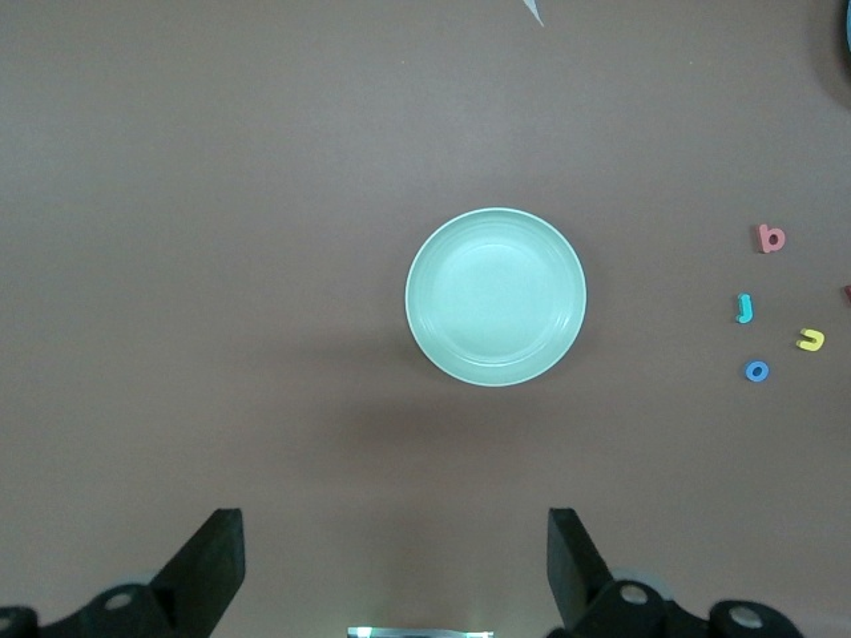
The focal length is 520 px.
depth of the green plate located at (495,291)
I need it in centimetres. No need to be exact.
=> 58 cm
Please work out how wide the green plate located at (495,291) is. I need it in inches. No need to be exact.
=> 8 in
